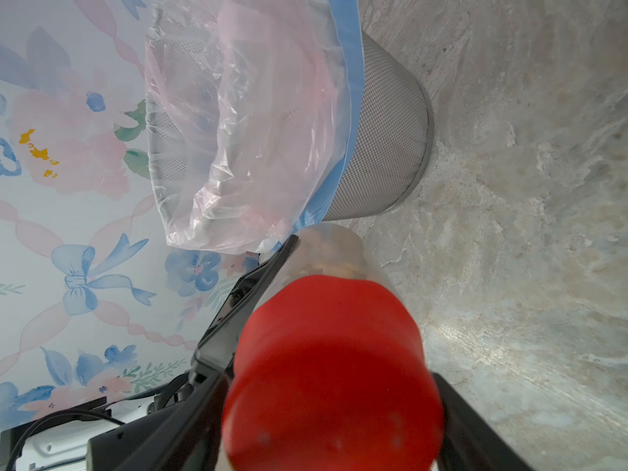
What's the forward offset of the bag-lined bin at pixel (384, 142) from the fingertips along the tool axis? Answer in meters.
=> 0.233 meters.
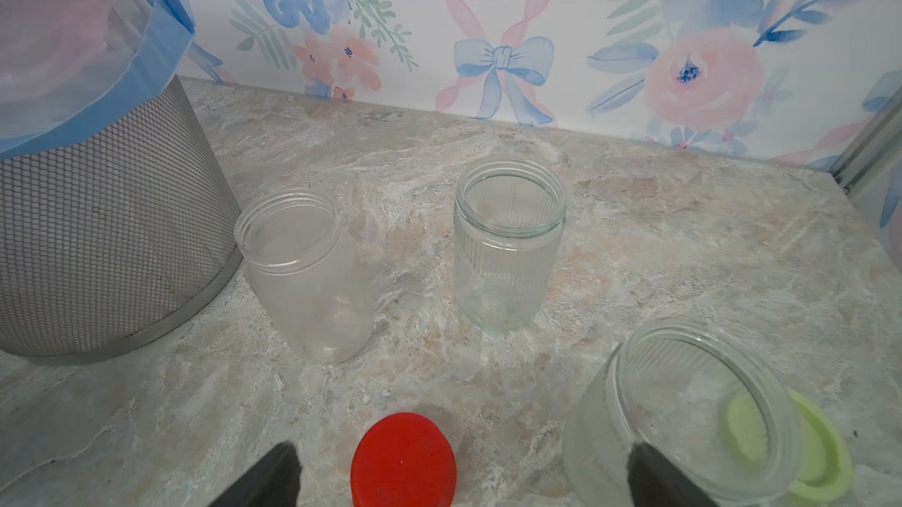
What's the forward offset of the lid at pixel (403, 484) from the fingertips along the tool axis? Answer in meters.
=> 0.084 meters.
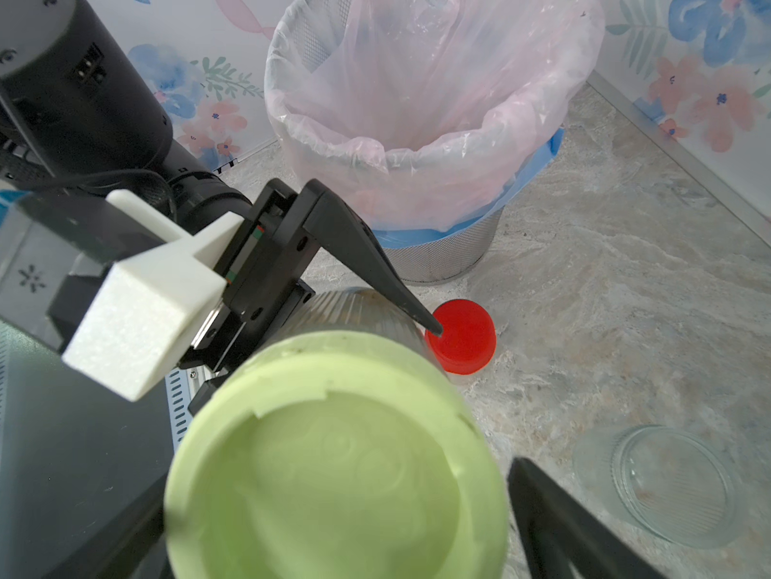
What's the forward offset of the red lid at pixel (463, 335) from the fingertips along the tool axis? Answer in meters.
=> 0.212 meters.
